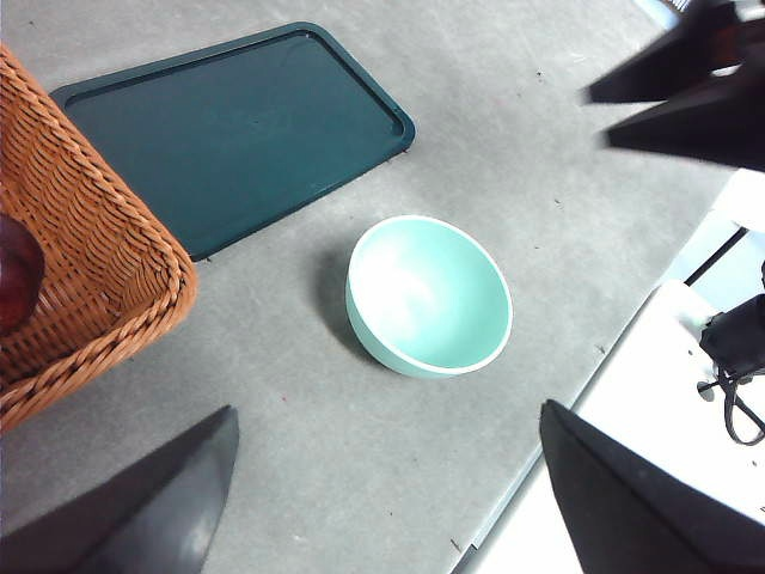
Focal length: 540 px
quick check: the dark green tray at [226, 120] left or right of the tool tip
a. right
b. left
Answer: b
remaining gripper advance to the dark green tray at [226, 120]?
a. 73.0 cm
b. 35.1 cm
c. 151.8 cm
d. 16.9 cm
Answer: b
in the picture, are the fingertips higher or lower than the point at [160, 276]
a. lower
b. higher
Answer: a
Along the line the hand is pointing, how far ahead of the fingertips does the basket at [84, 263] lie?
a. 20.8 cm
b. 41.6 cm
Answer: a
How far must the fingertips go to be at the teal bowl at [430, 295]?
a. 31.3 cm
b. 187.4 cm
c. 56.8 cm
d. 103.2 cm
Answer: a
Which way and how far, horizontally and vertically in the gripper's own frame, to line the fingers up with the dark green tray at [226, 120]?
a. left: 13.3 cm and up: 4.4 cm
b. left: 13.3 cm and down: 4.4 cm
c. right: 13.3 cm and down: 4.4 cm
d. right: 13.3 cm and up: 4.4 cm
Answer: a
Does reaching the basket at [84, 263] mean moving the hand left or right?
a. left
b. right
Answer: a
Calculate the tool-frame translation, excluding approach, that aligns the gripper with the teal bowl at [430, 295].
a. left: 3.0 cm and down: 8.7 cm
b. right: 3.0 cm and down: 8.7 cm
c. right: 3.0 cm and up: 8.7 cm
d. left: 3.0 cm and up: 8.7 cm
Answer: b
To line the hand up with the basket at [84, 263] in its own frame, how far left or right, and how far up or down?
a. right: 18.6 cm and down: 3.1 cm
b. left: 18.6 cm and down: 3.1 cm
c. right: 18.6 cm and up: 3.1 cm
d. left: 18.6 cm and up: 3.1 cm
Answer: b
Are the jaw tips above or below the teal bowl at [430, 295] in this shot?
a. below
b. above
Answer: a
